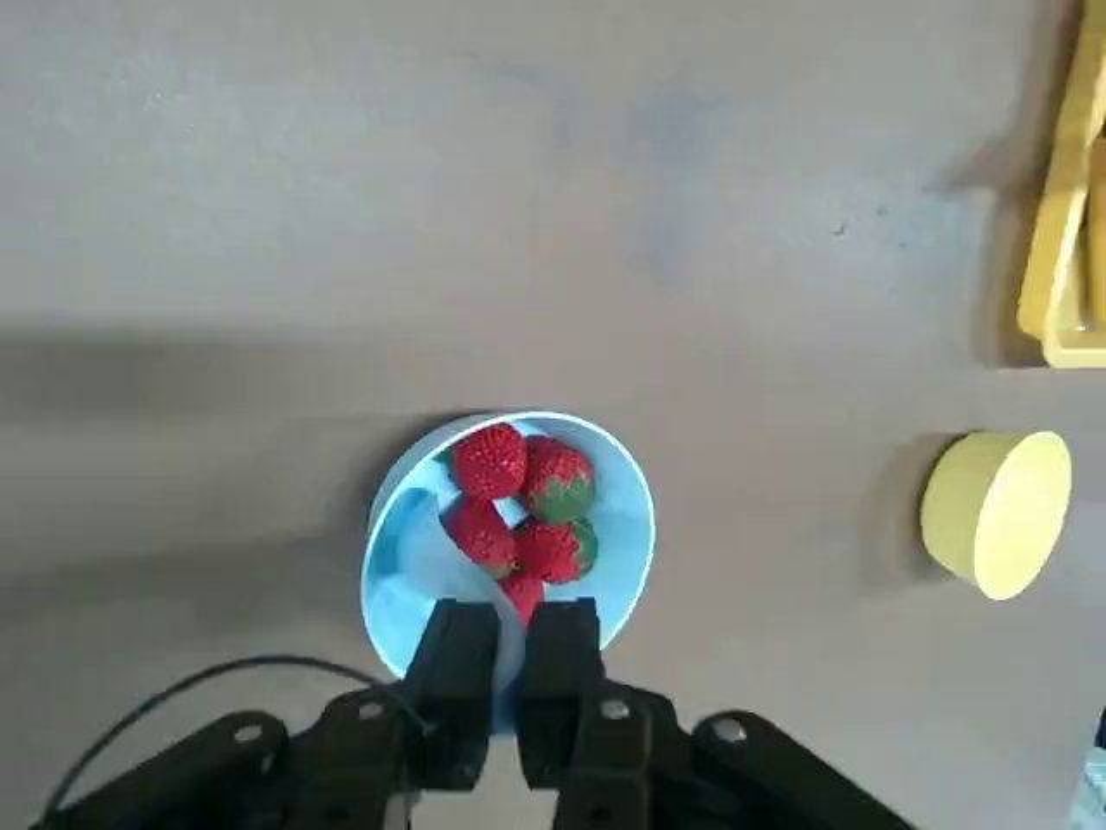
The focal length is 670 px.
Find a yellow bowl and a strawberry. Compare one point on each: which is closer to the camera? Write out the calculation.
Yellow bowl: pixel (1015, 514), depth ≈ 48.7 cm
Strawberry: pixel (489, 459), depth ≈ 25.4 cm
Depths: 25.4 < 48.7
Closer to the camera: strawberry
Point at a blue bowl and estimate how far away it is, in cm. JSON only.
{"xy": [398, 614], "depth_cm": 24.0}
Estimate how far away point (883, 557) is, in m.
0.458
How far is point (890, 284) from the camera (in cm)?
39.8
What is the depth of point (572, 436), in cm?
27.2
